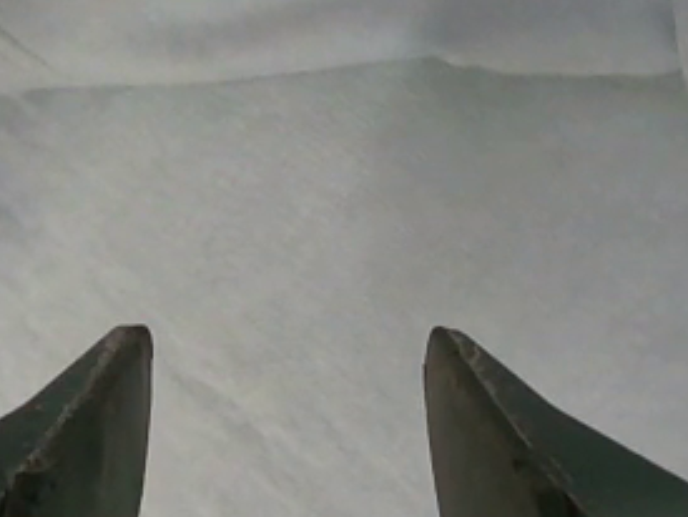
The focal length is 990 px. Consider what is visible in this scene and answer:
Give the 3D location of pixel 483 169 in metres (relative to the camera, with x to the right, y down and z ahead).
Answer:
(0.033, -0.021, 0.234)

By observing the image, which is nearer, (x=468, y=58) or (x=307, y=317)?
(x=468, y=58)

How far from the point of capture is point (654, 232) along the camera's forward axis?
221 mm

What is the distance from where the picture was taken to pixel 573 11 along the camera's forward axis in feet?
0.714

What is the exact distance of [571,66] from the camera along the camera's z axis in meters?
0.221

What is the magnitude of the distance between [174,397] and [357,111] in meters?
0.100

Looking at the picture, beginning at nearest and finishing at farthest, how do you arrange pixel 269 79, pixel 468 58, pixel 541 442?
pixel 541 442
pixel 468 58
pixel 269 79

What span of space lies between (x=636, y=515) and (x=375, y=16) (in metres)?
0.174

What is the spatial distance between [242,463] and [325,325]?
0.050 meters

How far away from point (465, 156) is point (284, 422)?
8.9 centimetres

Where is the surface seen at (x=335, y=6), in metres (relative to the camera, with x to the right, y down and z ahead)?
(-0.002, -0.062, 0.239)

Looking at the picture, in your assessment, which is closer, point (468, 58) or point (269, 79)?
point (468, 58)

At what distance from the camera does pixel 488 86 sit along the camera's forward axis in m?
0.230

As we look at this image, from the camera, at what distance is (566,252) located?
23.0 cm

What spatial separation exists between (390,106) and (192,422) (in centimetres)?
10.8

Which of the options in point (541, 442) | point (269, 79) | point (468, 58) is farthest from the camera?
point (269, 79)

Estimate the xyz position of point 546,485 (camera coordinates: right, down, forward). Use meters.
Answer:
(0.018, 0.020, 0.089)

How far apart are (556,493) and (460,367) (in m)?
0.041

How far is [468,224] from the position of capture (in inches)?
9.36

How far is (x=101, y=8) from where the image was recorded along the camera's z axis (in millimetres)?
265

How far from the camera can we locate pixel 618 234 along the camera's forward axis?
0.737ft

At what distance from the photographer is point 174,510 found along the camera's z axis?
0.290m

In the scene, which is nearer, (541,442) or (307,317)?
(541,442)
